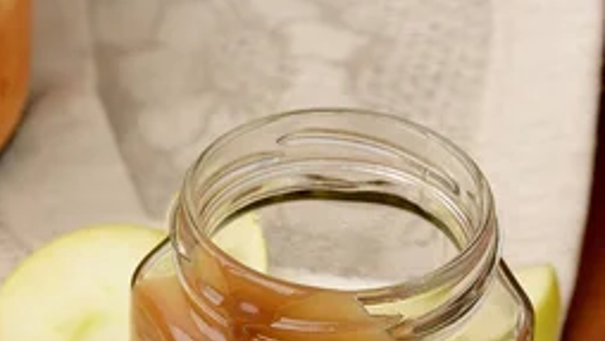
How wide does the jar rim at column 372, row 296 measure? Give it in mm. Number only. 51
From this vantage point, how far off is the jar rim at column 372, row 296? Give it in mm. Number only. 477
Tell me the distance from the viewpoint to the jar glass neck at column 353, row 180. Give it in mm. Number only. 534
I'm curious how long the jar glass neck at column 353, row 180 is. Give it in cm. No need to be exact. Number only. 6
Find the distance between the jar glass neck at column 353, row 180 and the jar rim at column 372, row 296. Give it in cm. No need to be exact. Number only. 6
